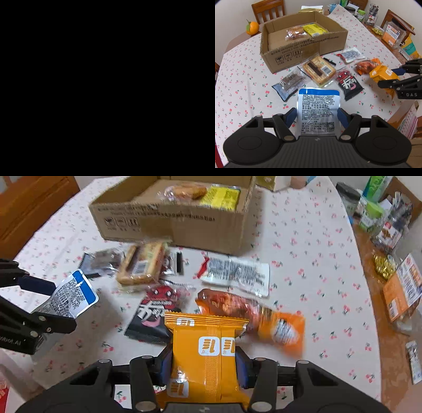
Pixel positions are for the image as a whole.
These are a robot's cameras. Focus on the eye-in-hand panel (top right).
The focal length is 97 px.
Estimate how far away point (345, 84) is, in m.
0.23
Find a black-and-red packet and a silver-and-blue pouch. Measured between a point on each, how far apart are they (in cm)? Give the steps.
Black-and-red packet: pixel (349, 84), depth ≈ 22.5 cm
Silver-and-blue pouch: pixel (318, 109), depth ≈ 14.9 cm
Offset in the image plane ≈ 8.6 cm
Depth offset = 22.5 - 14.9 = 7.6 cm
Distance = √(offset in the image plane² + depth offset²) = √(8.6² + 7.6²) = 11.5 cm
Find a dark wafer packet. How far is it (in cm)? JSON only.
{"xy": [290, 84], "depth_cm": 22.8}
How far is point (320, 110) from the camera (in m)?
0.15
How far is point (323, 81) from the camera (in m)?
0.22
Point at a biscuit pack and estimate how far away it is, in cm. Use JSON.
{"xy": [319, 71], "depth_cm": 23.3}
